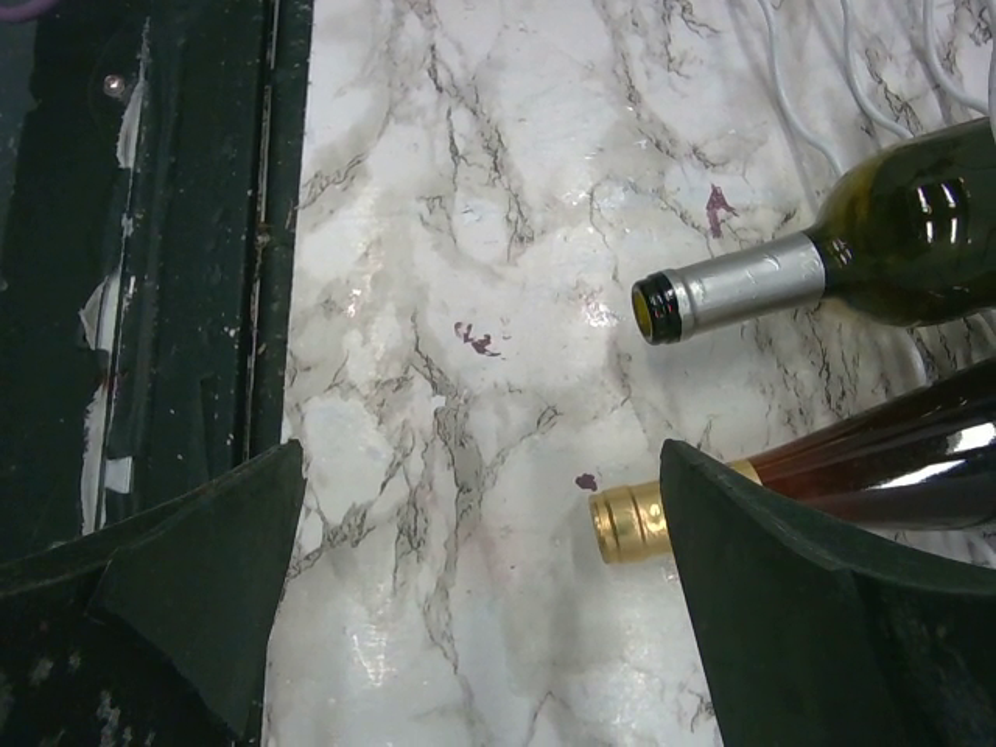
If the image were displayed upside down on a monitor, which of the green wine bottle located at x=900, y=241 or the gold cap located at x=627, y=514 would a viewer see further up the screen?
(A) the green wine bottle
(B) the gold cap

B

Starting at the gold cap located at x=627, y=514 in the picture, which horizontal direction leads toward the green wine bottle located at x=900, y=241, right or left?
(A) right
(B) left

A

To get the green wine bottle located at x=900, y=241 sliding toward the gold cap located at x=627, y=514, which side of it do I hit, left or right, camera view?
(A) right
(B) left

A

